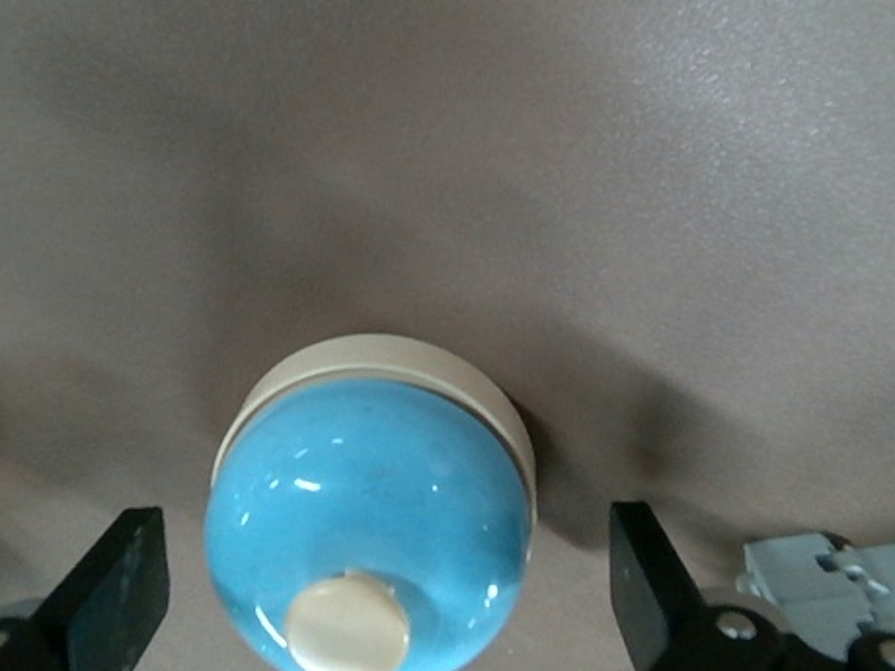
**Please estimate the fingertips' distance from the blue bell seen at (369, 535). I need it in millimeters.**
50 mm

